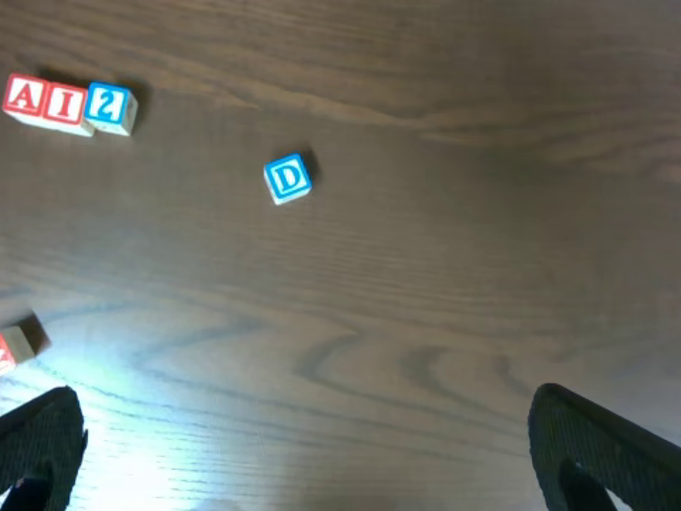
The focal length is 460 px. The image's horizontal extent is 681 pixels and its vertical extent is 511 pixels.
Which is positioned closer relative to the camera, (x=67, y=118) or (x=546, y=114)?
(x=67, y=118)

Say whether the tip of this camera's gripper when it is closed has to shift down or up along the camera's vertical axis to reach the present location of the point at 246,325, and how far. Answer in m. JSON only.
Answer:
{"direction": "down", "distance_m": 0.024}

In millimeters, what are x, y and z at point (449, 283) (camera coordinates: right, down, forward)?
(94, 24, 413)

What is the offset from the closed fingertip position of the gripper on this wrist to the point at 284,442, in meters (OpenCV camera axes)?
(-0.039, 0.122, 0.288)

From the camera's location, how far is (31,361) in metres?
0.349

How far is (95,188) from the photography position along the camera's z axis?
36.3cm

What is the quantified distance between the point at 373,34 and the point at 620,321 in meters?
0.341

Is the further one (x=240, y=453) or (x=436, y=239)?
(x=436, y=239)

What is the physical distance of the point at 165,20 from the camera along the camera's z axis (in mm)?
378

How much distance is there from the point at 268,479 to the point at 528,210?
1.066 feet

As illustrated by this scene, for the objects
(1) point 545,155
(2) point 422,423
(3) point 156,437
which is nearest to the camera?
(3) point 156,437

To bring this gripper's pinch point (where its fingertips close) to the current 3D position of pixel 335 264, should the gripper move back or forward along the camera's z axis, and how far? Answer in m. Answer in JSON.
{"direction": "forward", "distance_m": 0.301}

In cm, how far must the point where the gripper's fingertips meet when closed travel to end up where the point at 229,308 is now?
29.6

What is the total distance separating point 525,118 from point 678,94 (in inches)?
6.14

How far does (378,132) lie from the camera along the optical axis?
0.407m

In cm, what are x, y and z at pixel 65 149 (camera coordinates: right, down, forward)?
(-22.7, -8.8, 36.0)

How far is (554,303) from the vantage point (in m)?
0.429

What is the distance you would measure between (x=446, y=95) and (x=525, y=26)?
0.338 ft

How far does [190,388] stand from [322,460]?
0.126 meters

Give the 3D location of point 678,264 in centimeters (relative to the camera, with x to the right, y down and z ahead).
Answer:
(31.2, 0.9, 45.3)

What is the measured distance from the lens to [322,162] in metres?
0.397

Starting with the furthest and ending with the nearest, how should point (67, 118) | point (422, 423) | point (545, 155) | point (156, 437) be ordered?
point (545, 155) > point (422, 423) > point (156, 437) > point (67, 118)

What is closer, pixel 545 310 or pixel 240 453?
pixel 240 453

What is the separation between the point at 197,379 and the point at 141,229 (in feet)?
0.437

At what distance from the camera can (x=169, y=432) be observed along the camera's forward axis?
1.202 feet

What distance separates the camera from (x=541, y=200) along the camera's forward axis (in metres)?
0.431

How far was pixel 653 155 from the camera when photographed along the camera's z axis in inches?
17.83
